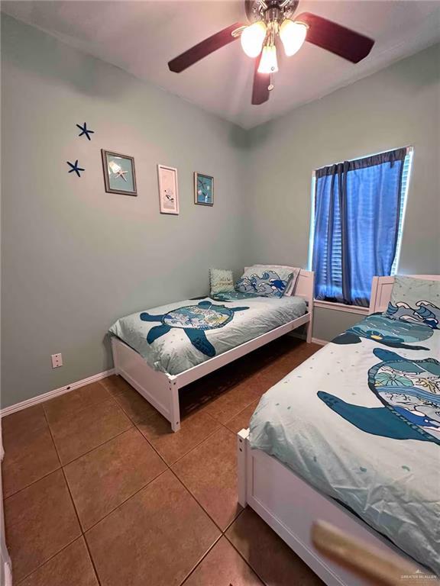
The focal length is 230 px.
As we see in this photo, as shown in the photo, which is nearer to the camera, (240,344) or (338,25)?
(338,25)

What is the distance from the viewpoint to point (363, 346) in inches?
56.9

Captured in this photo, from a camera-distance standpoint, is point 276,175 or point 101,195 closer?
point 101,195

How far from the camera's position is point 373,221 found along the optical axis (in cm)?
228

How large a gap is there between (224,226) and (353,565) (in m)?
3.00

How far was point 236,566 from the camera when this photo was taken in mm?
921

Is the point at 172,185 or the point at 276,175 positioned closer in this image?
the point at 172,185

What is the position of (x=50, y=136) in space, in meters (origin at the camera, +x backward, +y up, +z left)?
(-1.74, 1.18, 1.28)

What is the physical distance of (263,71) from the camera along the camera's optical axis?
1.38 m

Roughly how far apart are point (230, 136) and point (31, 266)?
2709 mm

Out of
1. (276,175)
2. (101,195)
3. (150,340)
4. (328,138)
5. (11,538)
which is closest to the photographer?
(11,538)

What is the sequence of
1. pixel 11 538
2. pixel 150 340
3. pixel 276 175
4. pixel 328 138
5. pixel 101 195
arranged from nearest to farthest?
pixel 11 538 → pixel 150 340 → pixel 101 195 → pixel 328 138 → pixel 276 175

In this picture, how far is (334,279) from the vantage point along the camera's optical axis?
2.64 meters

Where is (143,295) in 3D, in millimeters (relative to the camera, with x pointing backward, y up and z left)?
(-2404, -28, 803)

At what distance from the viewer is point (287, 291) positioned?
113 inches

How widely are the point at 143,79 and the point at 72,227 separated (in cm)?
156

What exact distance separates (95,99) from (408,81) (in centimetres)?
265

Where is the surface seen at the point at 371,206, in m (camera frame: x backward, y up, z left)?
(-2.28, 0.86, -1.50)

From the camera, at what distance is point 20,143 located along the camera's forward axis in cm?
162

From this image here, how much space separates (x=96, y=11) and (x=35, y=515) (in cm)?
295

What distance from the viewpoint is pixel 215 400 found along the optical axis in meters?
1.87

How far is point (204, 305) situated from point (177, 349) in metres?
0.92

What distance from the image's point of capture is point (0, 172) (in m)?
1.57
